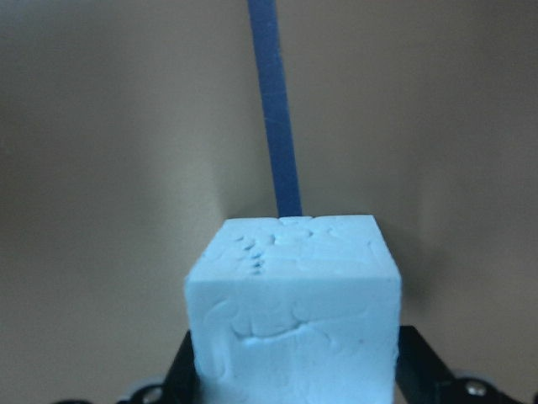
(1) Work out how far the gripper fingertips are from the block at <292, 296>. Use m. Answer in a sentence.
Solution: The block at <292, 296> sits 0.063 metres from the gripper's fingertips.
